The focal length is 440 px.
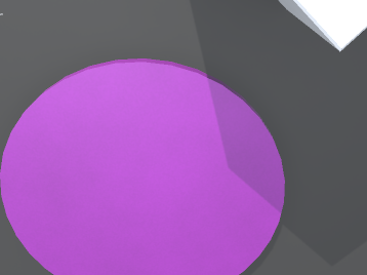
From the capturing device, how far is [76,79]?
135 millimetres

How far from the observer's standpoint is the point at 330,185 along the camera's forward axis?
156mm

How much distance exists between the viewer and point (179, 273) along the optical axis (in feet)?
0.55

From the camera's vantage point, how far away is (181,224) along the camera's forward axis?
0.16 metres

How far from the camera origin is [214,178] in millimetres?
150

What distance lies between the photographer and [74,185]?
0.15 m

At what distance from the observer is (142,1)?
0.13 m

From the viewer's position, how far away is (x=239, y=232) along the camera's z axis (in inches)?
6.30

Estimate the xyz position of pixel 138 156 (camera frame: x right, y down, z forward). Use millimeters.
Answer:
(-15, 6, 147)

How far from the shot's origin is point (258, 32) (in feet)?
0.43
